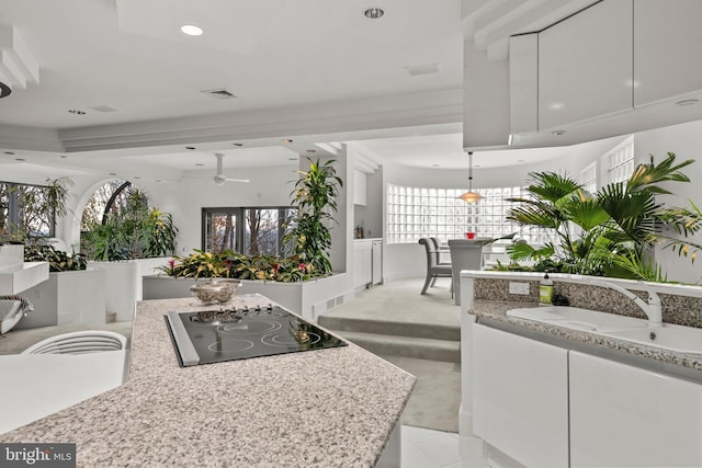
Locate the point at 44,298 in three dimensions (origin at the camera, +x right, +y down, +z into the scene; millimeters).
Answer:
(-3691, 779, 5109)

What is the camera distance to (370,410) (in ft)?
3.06

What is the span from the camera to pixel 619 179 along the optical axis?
454cm

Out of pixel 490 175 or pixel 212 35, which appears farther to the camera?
pixel 490 175

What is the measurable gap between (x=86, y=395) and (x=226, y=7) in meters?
2.10

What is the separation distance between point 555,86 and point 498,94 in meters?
0.54

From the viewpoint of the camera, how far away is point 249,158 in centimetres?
814

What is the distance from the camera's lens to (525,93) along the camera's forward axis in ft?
7.77

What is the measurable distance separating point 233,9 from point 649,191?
2587 millimetres

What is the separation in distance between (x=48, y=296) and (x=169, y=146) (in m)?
2.33

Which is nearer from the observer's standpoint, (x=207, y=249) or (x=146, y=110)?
(x=146, y=110)

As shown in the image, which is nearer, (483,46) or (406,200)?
(483,46)

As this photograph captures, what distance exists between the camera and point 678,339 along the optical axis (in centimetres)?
185

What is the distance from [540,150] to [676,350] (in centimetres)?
631

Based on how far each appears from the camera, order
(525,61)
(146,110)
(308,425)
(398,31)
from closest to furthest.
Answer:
(308,425), (525,61), (398,31), (146,110)

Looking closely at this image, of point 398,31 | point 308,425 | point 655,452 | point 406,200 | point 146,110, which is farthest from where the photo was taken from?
point 406,200

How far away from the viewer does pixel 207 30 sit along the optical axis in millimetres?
2605

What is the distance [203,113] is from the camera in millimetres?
5082

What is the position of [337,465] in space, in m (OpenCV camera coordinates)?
(-0.02, 0.39, 0.72)

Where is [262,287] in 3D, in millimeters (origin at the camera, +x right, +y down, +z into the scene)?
(-1027, 625, 4938)

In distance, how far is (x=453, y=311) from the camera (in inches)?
211

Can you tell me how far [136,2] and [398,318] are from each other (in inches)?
153

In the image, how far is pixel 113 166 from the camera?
7672mm
